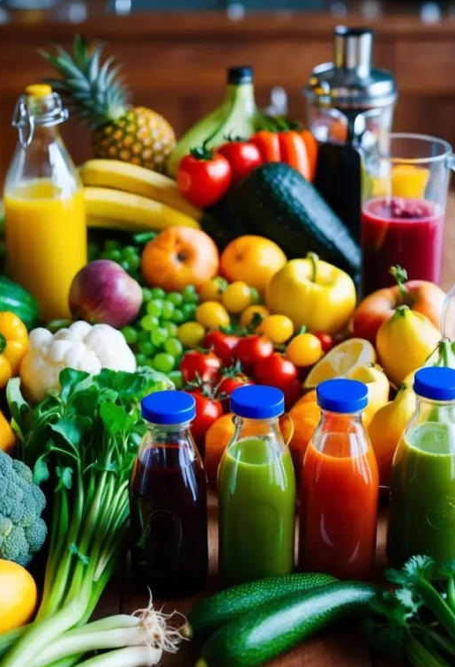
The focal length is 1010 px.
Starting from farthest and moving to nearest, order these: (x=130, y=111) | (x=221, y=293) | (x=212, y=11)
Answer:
(x=212, y=11), (x=130, y=111), (x=221, y=293)

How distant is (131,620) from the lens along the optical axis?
0.96m

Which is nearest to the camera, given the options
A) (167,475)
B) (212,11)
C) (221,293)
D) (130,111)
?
(167,475)

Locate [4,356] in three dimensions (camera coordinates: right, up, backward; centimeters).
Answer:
(-29, -3, -133)

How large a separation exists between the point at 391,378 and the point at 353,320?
202 mm

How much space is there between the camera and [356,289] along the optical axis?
1.73m

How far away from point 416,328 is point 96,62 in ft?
3.01

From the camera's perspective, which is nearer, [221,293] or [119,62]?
[221,293]

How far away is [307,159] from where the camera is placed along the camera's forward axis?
1.88 meters

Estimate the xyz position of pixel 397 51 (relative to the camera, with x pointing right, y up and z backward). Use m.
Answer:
(0.54, 0.89, -3.18)

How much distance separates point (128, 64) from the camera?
3.22 meters

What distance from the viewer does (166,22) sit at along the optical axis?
312cm

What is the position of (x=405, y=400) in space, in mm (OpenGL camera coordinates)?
(206, -78, -1173)

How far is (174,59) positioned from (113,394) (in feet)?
7.36

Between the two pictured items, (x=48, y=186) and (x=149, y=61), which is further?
(x=149, y=61)

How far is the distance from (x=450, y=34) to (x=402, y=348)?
2102mm

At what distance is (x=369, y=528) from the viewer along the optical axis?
1037mm

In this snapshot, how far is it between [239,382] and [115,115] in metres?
0.81

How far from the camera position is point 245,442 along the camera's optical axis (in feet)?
3.32

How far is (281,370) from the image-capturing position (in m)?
1.37

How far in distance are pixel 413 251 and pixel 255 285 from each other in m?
0.26

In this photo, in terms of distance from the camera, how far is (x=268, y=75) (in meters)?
3.22

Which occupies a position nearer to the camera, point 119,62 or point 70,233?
point 70,233
